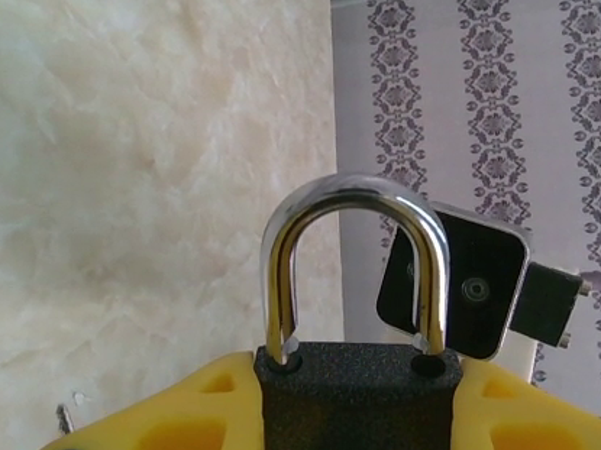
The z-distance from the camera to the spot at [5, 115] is 30 centimetres.
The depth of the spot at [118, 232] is 37 centimetres.
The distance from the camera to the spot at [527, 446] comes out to 7 centimetres.
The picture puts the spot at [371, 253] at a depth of 79 centimetres.
